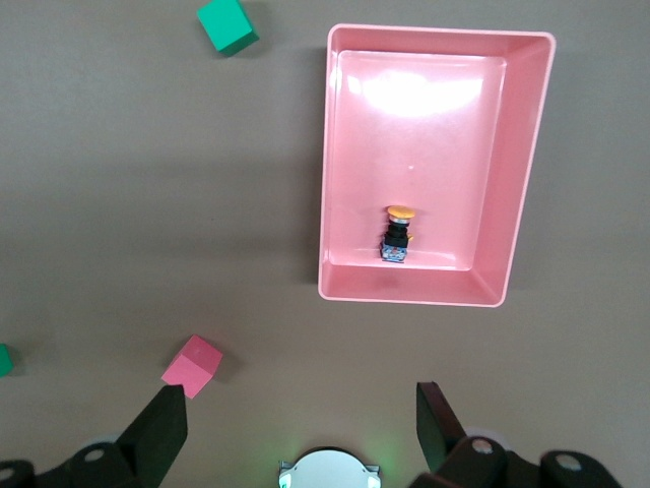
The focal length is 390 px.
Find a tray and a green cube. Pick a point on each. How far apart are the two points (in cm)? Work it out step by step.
Tray: pixel (527, 164), depth ≈ 45.6 cm
Green cube: pixel (228, 24), depth ≈ 46.0 cm
Difference in the image plane ≈ 38.8 cm
Depth difference = 46.0 - 45.6 = 0.4 cm
Straight-line distance = sqrt(difference in the image plane^2 + depth difference^2) = sqrt(38.8^2 + 0.4^2) = 38.8 cm
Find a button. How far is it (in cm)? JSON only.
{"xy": [397, 234], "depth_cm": 55.7}
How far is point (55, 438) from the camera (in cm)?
73.5
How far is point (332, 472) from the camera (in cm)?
67.7
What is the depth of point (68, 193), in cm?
58.0
